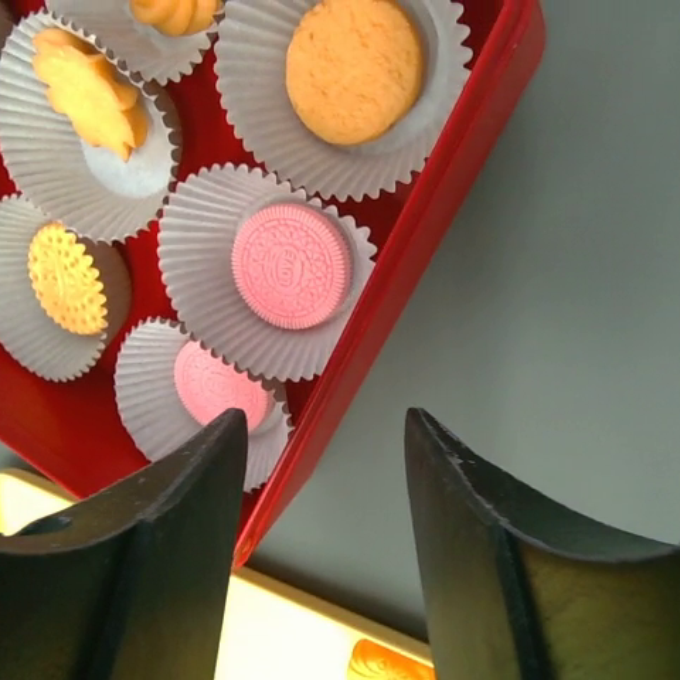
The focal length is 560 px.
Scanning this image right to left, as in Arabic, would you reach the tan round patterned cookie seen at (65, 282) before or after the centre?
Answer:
after
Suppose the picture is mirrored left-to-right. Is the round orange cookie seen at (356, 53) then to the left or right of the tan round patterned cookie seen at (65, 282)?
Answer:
left
